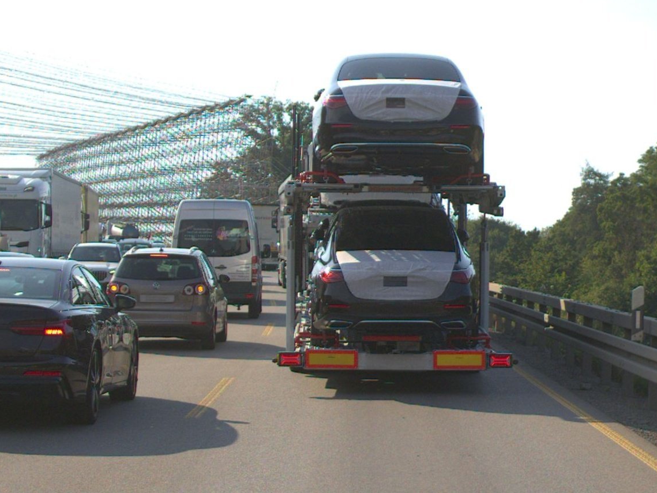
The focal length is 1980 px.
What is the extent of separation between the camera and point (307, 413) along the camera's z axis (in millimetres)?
18772

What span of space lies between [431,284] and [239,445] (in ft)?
18.0

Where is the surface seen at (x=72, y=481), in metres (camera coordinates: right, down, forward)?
(-1.69, 1.54, 13.12)

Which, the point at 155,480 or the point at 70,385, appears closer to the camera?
the point at 155,480

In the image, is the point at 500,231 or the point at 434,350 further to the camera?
the point at 500,231

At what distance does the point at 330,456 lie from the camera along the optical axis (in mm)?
14877

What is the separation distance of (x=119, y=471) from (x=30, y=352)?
8.43ft

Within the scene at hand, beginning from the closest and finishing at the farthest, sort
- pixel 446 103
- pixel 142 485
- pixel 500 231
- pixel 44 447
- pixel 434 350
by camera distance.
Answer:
1. pixel 142 485
2. pixel 44 447
3. pixel 446 103
4. pixel 434 350
5. pixel 500 231

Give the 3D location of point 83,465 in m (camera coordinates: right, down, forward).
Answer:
(-1.73, 1.54, 14.08)

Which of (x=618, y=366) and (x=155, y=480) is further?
(x=618, y=366)

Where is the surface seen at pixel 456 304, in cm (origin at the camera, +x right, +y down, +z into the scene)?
(135, 61, 2077)

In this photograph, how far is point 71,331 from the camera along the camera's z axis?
1624 centimetres

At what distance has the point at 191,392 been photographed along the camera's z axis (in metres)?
21.2

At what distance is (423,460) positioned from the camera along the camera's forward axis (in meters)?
14.6

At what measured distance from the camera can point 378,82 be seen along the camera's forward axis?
20878 millimetres

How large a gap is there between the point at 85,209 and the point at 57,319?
55.9 meters

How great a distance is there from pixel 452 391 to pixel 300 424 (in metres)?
4.24

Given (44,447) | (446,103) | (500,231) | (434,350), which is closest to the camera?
(44,447)

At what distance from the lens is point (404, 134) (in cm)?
2074

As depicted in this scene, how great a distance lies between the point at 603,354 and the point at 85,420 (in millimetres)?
10854

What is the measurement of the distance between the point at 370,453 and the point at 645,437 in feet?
9.24

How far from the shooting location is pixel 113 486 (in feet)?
42.1

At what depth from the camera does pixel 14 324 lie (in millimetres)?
16061
